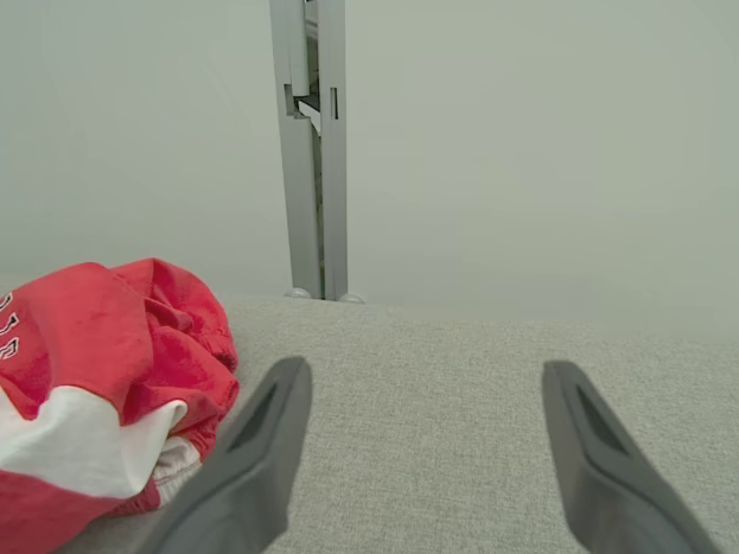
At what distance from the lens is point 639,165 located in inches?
26.84

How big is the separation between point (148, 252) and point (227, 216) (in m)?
0.127

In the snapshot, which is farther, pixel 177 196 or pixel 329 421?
pixel 177 196

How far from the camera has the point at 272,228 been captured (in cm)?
78.3

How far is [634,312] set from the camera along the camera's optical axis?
74.5 centimetres

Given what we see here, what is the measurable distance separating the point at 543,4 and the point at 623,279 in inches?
13.37

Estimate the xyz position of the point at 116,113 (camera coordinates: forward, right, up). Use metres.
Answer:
(0.755, -0.310, 0.200)

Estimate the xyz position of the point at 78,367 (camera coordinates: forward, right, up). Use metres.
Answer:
(0.228, -0.111, -0.035)

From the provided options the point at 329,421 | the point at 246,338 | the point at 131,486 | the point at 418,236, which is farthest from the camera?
the point at 418,236

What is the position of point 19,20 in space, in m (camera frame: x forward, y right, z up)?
(0.729, -0.411, 0.301)

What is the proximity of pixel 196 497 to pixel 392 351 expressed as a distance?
325mm

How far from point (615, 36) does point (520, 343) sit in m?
0.409

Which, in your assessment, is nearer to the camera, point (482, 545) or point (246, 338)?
point (482, 545)

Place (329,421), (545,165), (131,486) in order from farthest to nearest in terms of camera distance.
(545,165) → (329,421) → (131,486)

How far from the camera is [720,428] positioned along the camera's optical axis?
0.323 meters

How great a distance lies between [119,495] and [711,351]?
1.309 feet

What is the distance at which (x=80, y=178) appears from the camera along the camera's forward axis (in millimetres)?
795

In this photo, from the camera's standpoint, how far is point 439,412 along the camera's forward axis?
0.331 meters

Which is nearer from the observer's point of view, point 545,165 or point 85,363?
point 85,363

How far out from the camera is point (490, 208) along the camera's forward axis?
729mm

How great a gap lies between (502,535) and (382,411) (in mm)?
103

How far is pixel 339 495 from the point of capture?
0.888 ft

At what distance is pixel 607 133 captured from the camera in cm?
67.5
